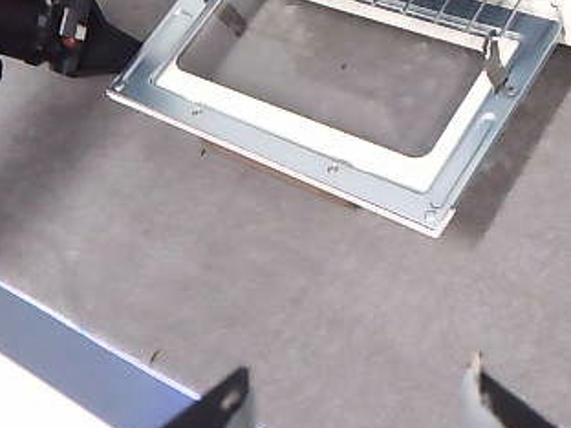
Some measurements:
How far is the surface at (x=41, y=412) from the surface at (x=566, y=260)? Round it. approximately 14 inches
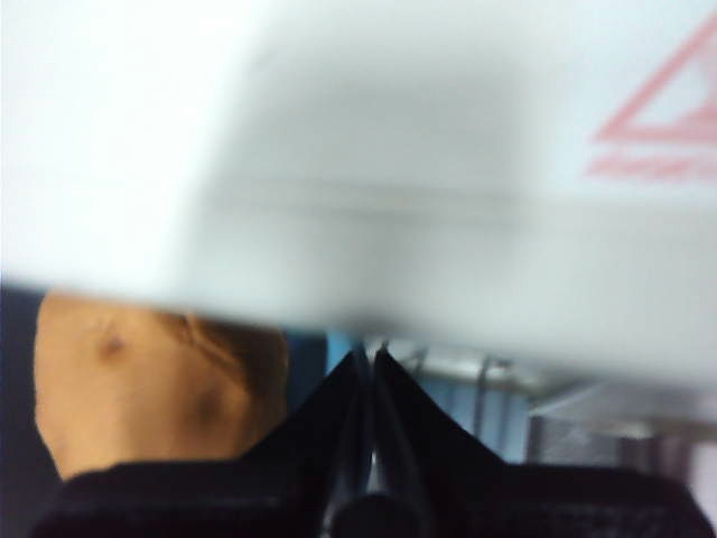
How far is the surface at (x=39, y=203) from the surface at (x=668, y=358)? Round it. approximately 5 inches
